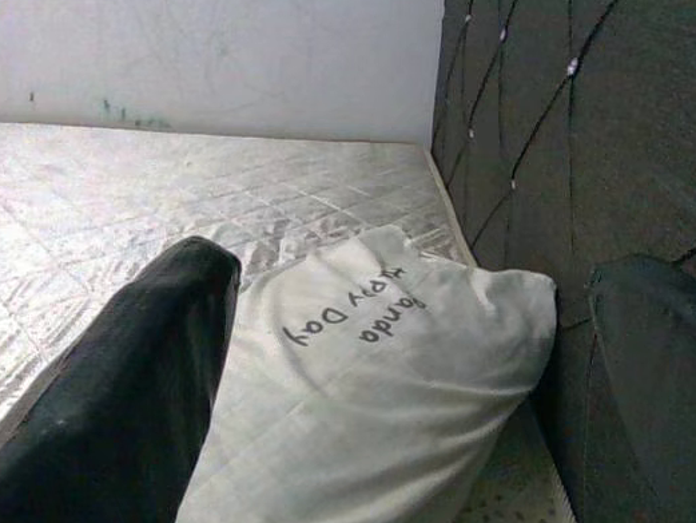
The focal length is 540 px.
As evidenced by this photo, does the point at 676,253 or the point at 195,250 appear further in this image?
the point at 676,253

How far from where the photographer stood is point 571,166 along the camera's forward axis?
0.524 meters

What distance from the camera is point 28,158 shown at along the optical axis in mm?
1194

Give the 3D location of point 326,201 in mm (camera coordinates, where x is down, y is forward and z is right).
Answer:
(-119, 1068, -41)

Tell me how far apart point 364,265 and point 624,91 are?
282 mm

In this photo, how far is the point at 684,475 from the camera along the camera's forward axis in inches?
2.92

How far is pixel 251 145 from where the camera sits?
1332mm

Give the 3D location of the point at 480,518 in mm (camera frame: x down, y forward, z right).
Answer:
(229, 489, 119)

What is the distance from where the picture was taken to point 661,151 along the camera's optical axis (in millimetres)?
377

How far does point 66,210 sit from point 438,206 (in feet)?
2.251

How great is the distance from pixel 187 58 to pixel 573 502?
1.243 metres

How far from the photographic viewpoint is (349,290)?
0.509 m

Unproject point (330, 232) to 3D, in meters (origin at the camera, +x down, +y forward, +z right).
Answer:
(-0.053, 0.959, -0.029)

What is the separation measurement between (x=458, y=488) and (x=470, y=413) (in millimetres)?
58

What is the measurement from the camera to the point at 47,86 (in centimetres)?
137.0

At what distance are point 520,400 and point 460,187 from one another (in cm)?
55.6

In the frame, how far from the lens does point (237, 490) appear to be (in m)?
0.339

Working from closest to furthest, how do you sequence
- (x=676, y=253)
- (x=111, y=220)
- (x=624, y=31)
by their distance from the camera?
1. (x=676, y=253)
2. (x=624, y=31)
3. (x=111, y=220)

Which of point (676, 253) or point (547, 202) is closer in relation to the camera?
point (676, 253)

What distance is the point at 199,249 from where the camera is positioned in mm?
93

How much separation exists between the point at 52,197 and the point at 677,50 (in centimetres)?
103.0

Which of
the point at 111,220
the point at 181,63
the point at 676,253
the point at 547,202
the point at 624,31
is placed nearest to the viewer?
the point at 676,253

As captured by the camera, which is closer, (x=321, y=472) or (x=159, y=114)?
(x=321, y=472)
